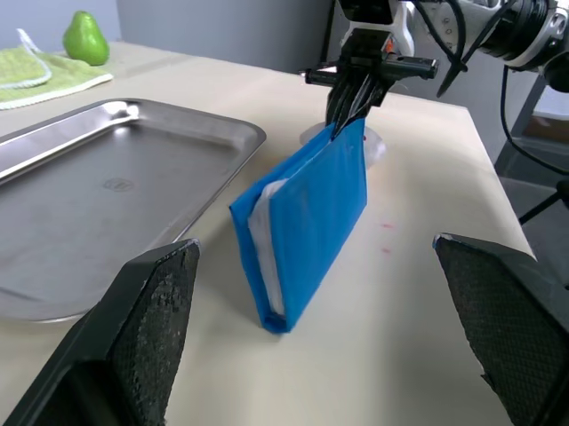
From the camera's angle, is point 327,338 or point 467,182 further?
point 467,182

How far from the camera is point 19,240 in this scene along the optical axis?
24.6cm

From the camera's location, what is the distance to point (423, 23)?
31.2 cm

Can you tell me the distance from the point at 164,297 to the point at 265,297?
0.406ft

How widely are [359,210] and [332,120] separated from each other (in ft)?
0.261

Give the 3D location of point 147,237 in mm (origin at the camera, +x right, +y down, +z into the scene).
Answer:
(-101, 18, 257)

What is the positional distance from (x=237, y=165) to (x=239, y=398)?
215 millimetres

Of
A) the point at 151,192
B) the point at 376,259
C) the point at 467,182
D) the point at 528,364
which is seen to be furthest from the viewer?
the point at 467,182

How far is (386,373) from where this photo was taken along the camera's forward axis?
0.611ft

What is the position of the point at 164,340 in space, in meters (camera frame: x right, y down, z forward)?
(-0.026, 0.027, 0.075)

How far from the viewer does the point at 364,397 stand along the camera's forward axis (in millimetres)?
175

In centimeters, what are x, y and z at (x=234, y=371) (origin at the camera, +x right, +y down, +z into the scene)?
(-2.6, 8.1, 17.9)

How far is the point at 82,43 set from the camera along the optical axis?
0.611 meters

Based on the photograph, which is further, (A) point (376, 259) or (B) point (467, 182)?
(B) point (467, 182)

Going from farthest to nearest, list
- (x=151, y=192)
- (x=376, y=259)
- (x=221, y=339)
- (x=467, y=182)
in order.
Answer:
(x=467, y=182) > (x=151, y=192) > (x=376, y=259) > (x=221, y=339)

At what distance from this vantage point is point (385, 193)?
0.348 m

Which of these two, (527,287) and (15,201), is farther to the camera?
(15,201)

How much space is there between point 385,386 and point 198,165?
0.869 feet

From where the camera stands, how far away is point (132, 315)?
0.061m

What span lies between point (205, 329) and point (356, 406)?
9.0 cm

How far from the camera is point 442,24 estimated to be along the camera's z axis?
310 mm

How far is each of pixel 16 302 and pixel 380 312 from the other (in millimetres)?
215

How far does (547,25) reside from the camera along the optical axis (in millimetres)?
319
